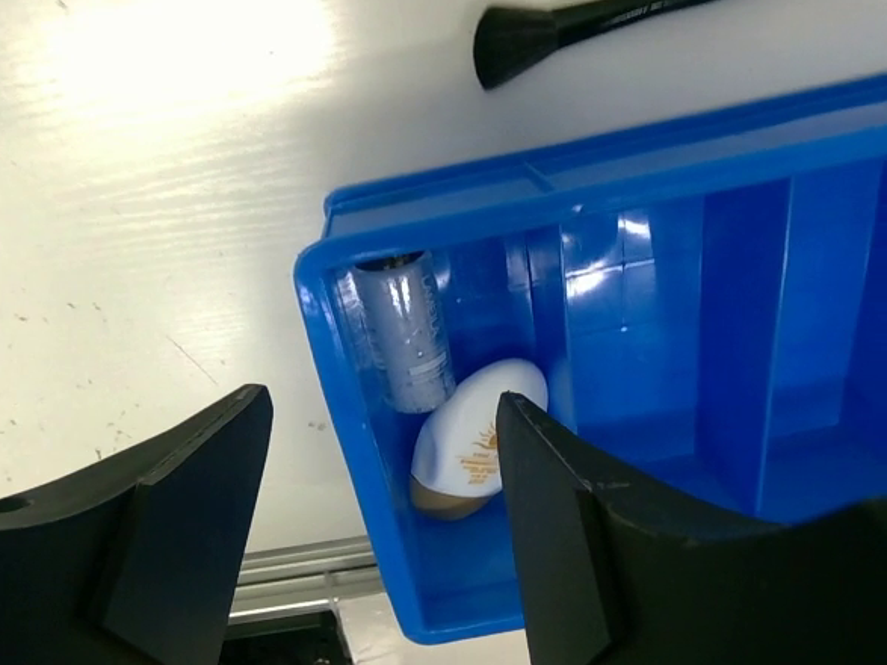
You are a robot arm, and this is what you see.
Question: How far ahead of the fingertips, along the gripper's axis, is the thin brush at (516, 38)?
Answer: Approx. 15.0 centimetres.

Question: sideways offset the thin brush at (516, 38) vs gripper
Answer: Around 4.8 centimetres to the right.

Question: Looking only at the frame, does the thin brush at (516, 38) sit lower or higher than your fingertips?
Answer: The thin brush at (516, 38) is higher in the frame.

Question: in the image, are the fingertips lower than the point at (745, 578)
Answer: No.

